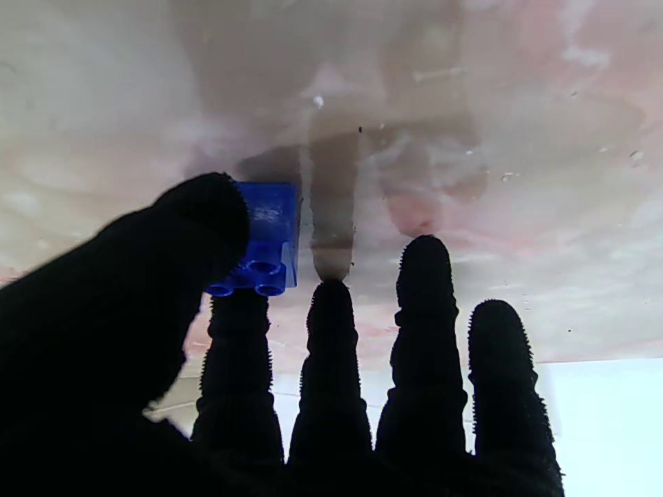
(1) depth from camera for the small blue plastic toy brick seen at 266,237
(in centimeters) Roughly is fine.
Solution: About 11 centimeters
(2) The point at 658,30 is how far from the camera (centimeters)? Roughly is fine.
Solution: About 7 centimeters
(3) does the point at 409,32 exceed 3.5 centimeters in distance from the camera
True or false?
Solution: True
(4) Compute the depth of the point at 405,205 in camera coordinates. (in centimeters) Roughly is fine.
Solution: About 12 centimeters
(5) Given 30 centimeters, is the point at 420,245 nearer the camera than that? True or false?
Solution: True
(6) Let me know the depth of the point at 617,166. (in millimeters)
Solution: About 108 millimeters
